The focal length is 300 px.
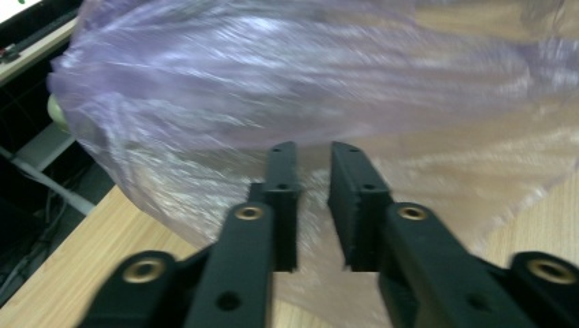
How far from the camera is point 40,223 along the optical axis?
1441 mm

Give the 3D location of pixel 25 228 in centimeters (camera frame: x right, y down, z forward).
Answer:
(-125.9, 31.4, 140.5)

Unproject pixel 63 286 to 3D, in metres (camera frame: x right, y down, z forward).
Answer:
(-0.278, 0.152, 0.363)

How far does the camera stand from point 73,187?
1.809 meters

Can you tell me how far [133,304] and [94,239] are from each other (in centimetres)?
43.2

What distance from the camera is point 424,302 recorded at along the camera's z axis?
0.052m

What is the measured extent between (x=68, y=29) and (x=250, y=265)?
5.525 ft

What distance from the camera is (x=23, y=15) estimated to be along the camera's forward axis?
1.502m

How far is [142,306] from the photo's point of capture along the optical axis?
49mm

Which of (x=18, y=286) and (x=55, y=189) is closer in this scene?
(x=18, y=286)

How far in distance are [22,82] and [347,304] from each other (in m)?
2.057

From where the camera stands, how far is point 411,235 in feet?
0.208

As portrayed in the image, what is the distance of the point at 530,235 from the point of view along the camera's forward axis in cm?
21.9

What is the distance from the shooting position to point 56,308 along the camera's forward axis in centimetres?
34.3

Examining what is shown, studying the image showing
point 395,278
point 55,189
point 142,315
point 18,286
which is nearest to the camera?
point 142,315

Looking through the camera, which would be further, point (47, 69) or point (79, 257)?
point (47, 69)

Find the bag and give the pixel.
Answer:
(273, 82)

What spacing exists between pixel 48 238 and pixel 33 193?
0.265m
